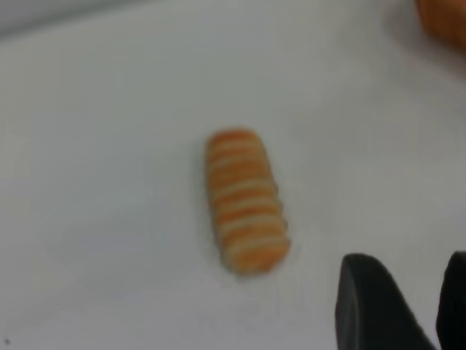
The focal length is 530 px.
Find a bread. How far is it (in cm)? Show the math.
Position in the image: (246, 208)
Endpoints: (225, 130), (262, 272)
Size in pixels = sqrt((262 - 225)**2 + (272 - 130)**2) = 147 px
Physical size ~ 14.2 cm
Depth = focal length * physical size / size in pixels = 530 * 14.2 / 147 = 51.2 cm
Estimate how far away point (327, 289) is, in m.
0.469
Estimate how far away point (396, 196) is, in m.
0.516
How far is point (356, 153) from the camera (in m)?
0.544
